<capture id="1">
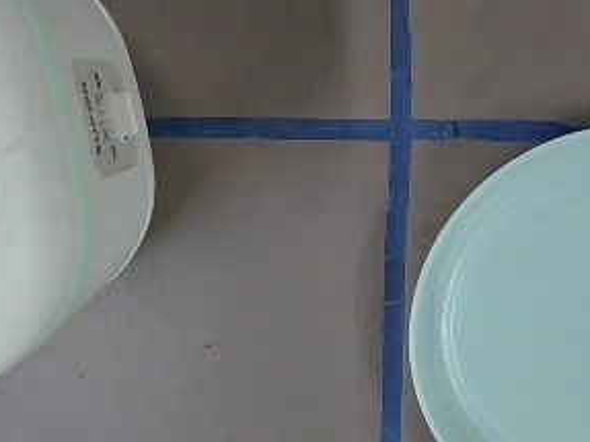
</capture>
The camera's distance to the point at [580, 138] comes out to 43.0 centimeters.
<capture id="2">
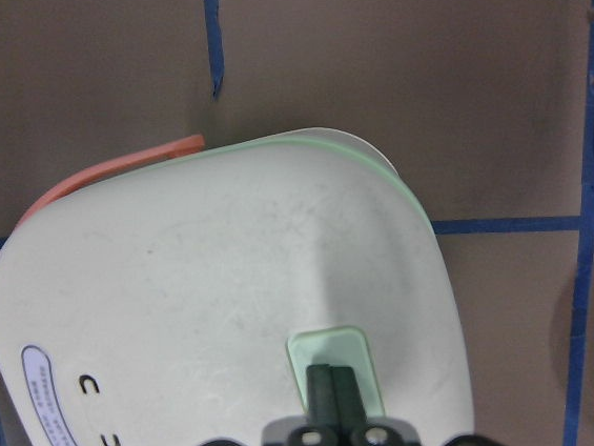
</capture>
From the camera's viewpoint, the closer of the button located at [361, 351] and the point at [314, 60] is the button located at [361, 351].
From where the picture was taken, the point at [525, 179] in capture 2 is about 32.2 centimeters away.
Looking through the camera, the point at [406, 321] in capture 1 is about 47.2 centimeters away.
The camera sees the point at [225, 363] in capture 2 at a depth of 17.8 centimeters.
